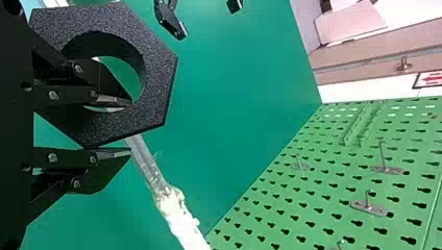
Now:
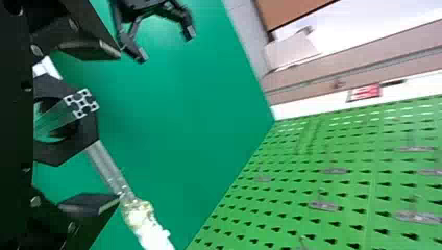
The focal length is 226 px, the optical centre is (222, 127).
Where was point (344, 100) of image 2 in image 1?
[410, 86]
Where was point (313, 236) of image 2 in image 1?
[351, 240]
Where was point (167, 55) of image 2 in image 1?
[210, 27]
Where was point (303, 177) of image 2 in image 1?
[348, 172]
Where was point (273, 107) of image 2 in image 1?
[321, 88]
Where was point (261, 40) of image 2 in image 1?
[315, 9]
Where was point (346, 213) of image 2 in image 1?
[397, 220]
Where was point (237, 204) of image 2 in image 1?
[269, 190]
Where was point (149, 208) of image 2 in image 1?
[180, 196]
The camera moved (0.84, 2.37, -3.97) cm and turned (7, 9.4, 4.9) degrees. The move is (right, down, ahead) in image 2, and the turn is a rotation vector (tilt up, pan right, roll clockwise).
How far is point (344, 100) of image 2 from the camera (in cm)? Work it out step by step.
In image 1: (410, 86)
Lens distortion: small
Without the rotation = (410, 86) rotated by (-7, -9.4, -4.9) degrees = (350, 104)
Parallax in x = 350 − 344 = 6 px, too small to triangulate
Estimated depth ≈ 135.2 cm
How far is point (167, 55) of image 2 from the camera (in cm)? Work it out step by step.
In image 1: (210, 27)
Lens distortion: small
Without the rotation = (210, 27) rotated by (-7, -9.4, -4.9) degrees = (166, 59)
Parallax in y = 59 − 55 = 4 px, too small to triangulate
Estimated depth ≈ 78.8 cm
